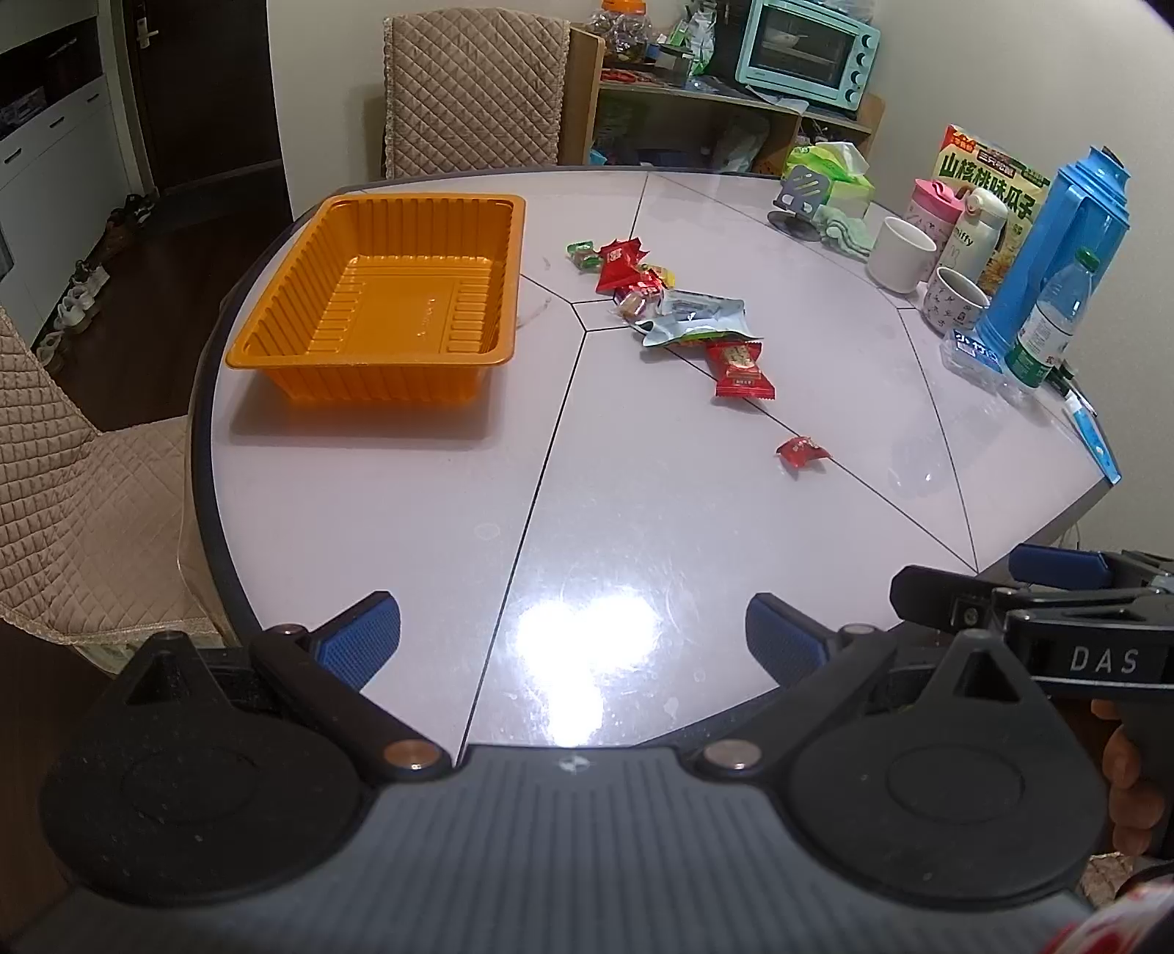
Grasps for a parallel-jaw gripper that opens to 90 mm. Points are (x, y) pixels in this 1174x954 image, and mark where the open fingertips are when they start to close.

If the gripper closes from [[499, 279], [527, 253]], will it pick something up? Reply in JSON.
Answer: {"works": false, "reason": "finger_hits_object"}

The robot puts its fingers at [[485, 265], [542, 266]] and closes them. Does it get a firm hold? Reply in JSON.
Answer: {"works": true}

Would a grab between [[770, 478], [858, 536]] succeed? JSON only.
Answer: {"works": false, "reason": "misses"}

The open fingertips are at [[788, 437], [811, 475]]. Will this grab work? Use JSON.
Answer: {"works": true}

